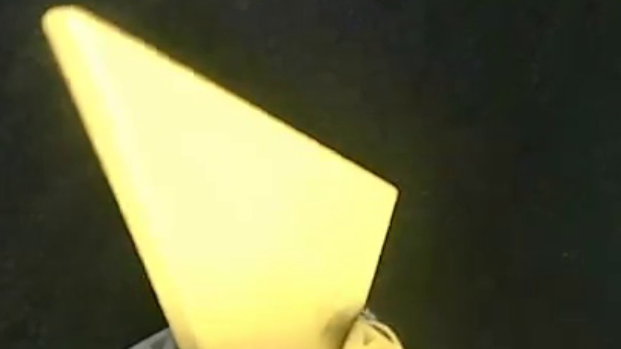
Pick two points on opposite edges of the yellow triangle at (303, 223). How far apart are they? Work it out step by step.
Physical span ≈ 4.6 cm
Edges: (154, 286), (392, 187)
Span in pixels = √((392 - 154)² + (286 - 187)²) = 258 px
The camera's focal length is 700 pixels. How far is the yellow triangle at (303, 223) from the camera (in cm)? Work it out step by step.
Distance = focal length · physical span / span in pixels = 700 · 4.6 / 258 = 12.5 cm
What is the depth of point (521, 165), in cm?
12.4
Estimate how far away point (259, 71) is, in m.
0.113
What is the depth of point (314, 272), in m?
0.126
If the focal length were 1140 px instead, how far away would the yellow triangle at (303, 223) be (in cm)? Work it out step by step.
Distance = focal length · physical span / span in pixels = 1140 · 4.6 / 258 = 20.3 cm
